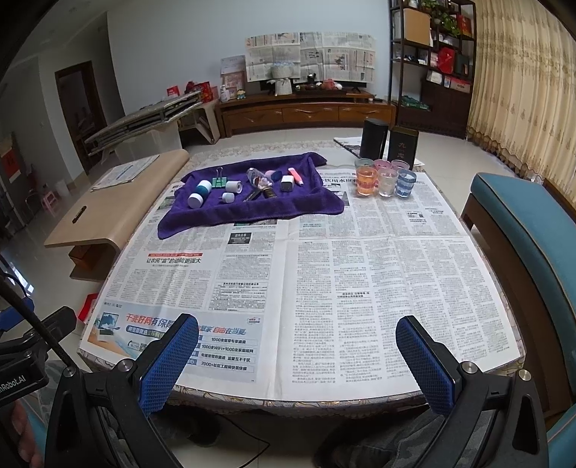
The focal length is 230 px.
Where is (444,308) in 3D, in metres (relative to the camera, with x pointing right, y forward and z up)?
(0.227, 0.269, -0.105)

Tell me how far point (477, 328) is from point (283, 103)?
2.29 m

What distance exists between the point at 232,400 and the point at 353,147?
2.389 ft

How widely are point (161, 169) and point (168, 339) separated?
0.71 meters

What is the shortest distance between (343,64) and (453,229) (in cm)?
215.6

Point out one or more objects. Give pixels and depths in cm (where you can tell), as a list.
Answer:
- teal seat (534, 249)
- green binder clip (218, 180): 56.0 cm
- pink marker (296, 176): 53.9 cm
- newspaper-covered table (368, 264): 34.8 cm
- purple cloth (255, 211): 44.4 cm
- small bottle (257, 177): 52.1 cm

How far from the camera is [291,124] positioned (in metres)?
2.13

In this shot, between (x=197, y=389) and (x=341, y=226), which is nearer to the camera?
(x=197, y=389)

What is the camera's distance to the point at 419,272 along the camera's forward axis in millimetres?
324

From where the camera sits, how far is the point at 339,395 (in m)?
0.21

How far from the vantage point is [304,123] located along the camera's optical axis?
2132 mm

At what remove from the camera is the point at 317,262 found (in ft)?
1.18

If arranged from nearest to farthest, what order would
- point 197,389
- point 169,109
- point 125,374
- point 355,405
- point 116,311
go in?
1. point 125,374
2. point 355,405
3. point 197,389
4. point 116,311
5. point 169,109

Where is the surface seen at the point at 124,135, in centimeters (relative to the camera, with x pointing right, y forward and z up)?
(-117.6, 124.9, 72.9)

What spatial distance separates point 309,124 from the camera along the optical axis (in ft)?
7.00

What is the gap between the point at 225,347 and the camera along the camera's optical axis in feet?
0.88

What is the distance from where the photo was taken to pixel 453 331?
9.46 inches

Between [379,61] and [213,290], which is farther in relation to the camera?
[379,61]
